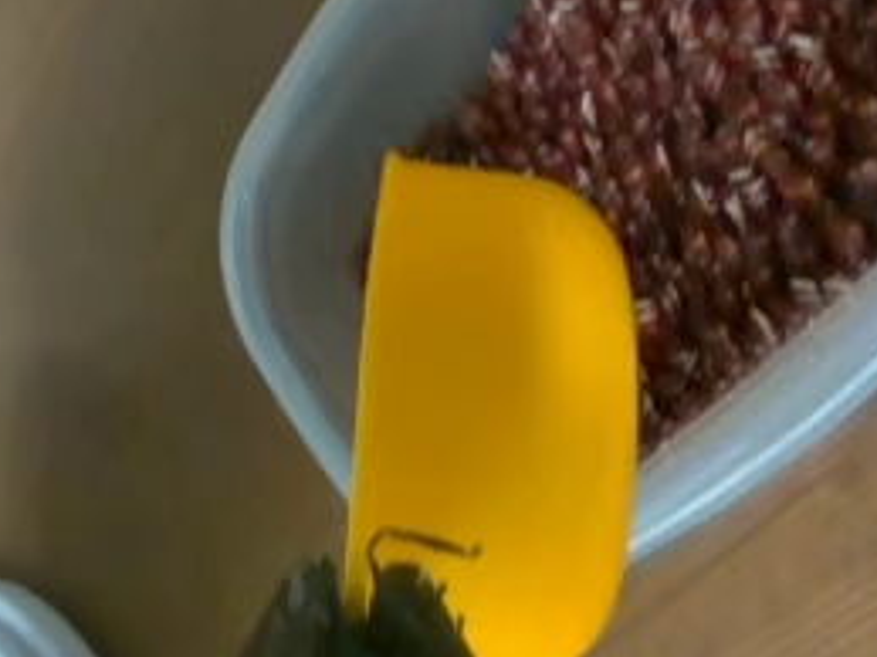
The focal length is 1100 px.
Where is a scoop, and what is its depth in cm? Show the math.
Position in the image: (496, 370)
Edges: (360, 415), (633, 435)
Span in the image = sqrt((633 - 360)^2 + (435 - 415)^2) = 274 px
True span ≈ 3.0 cm
Distance = focal length * true span / span in the image = 1100 * 3.0 / 274 = 12.0 cm
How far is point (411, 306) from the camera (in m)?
0.120
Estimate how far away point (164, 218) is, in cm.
37.3
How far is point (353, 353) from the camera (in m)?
0.248
